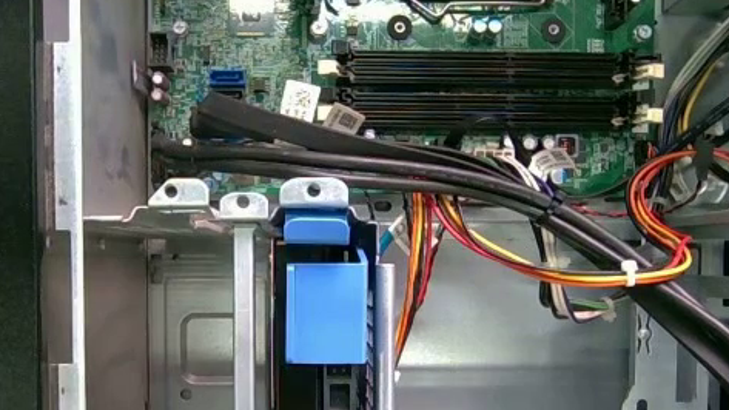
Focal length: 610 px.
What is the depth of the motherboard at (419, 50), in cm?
29.3
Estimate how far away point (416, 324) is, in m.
0.312
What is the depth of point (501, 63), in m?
0.288
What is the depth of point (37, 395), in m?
0.139
